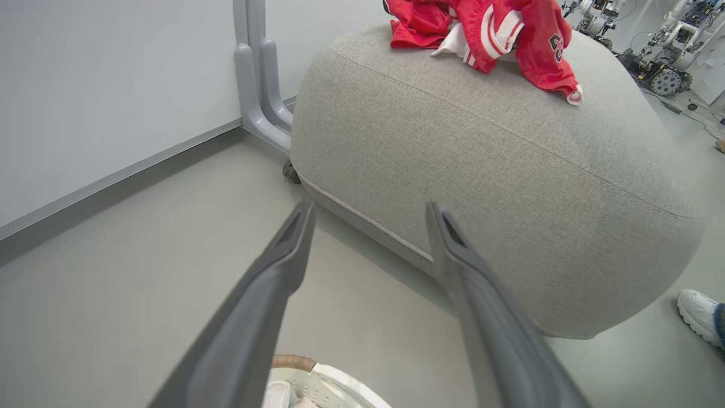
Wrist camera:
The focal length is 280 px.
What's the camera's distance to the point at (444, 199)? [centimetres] 35.0 centimetres
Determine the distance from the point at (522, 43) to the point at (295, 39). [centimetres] 52.1 centimetres
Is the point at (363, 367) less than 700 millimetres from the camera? yes
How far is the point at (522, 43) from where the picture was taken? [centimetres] 32.9 centimetres
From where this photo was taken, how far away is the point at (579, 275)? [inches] 12.3 inches
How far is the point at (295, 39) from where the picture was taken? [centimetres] 65.6 centimetres
